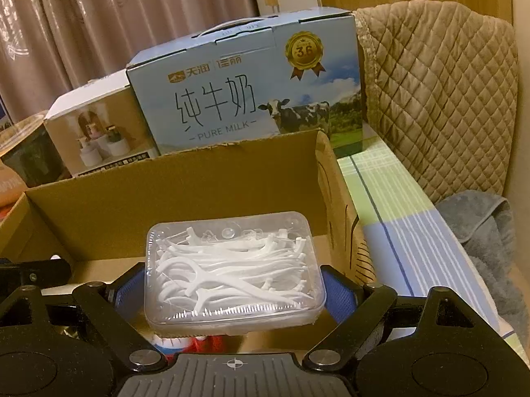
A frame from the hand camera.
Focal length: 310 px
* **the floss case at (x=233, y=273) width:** 7.1cm
